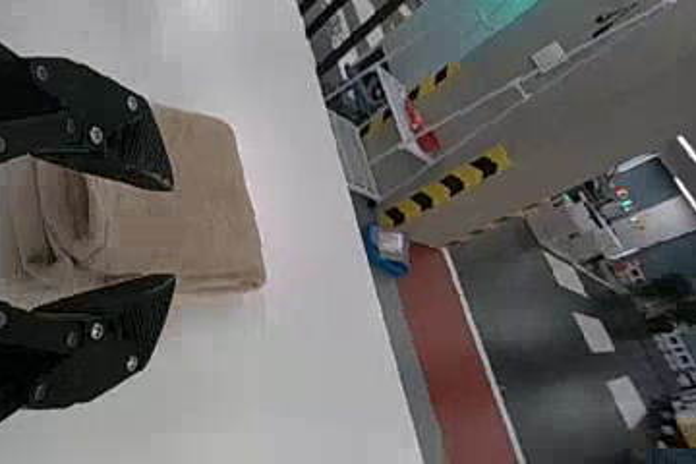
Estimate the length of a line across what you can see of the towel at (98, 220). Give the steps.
Real size: about 19.3 cm
Endpoints: (13, 239), (246, 189)
Apparent size = sqrt((246 - 13)^2 + (239 - 189)^2) = 238 px
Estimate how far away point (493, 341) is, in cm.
313.1
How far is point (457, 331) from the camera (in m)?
2.744
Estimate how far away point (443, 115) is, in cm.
240.5
